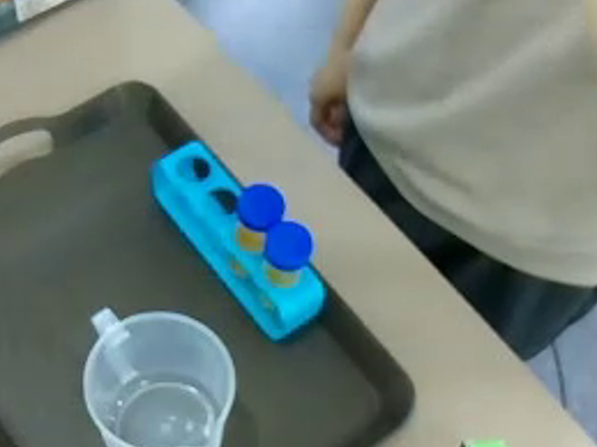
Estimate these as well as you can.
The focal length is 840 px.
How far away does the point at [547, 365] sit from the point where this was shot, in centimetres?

165.7 centimetres.

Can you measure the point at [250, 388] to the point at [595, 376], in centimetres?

122.9 centimetres.

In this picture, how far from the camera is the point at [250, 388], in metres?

0.634 metres.

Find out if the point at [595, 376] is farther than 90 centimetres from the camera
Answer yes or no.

Yes.

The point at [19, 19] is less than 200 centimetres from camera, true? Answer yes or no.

Yes.

